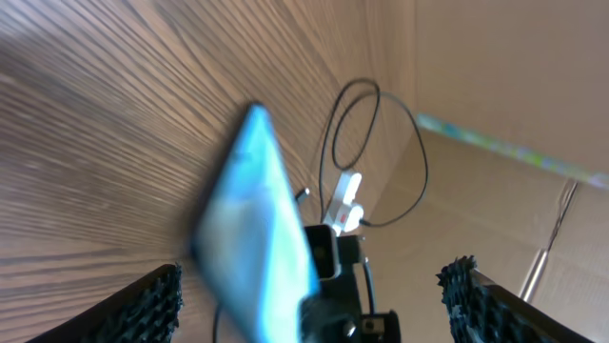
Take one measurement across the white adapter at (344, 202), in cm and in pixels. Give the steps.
Physical size ≈ 6.3 cm
Edge pixels: (332, 198), (363, 210)
Size in the image = √((363 - 332)² + (210 - 198)²) = 33 px
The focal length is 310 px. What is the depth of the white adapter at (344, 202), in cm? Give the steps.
Depth = focal length × physical size / size in the image = 310 × 6.3 / 33 = 59.2 cm
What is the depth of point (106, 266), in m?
0.238
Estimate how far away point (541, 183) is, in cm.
84.2
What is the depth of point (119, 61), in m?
0.189
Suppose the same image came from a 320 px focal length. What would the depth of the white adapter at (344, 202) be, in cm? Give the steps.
Depth = focal length × physical size / size in the image = 320 × 6.3 / 33 = 61.1 cm
